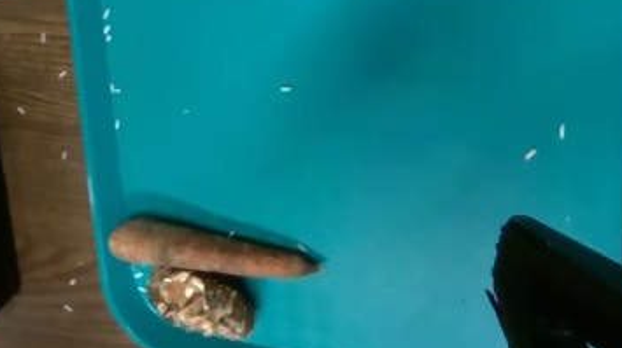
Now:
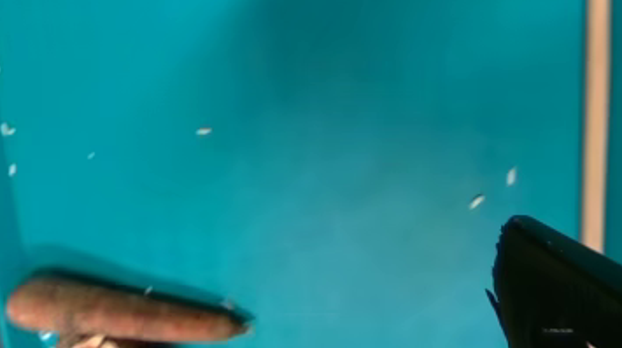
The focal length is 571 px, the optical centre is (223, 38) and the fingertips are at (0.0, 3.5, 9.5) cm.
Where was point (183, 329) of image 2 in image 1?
[261, 265]
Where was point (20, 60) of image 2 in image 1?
[130, 30]
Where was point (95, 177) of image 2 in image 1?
[189, 134]
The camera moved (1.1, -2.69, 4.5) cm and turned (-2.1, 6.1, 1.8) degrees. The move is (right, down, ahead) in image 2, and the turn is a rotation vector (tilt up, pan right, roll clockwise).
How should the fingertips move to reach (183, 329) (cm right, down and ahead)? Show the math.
In image 1: (261, 265)
Lens distortion: small
Without the rotation = (261, 265) rotated by (2.1, -6.1, -1.8) degrees = (207, 240)
Parallax in y = 240 - 329 = -89 px
Pixels from centre = 240 - 38 = 202 px
Depth = (focal length × move down - pixels from centre × move ahead) / parallax = (571 × (-2.69) - 202 × 4.5) / (-89) = (-1535.99 - 909) / (-89) = -2444.99 / (-89) = 27.5 cm
Right of the camera ≈ -1.9 cm
Down from the camera ≈ 14.2 cm
Offset = (right, down, depth) - fingertips = (-1.9, 14.2, 27.5) - (0.0, 3.5, 9.5) = (-1.9, 10.7, 18.0) cm
If I closed now, would that point be between the fingertips? no
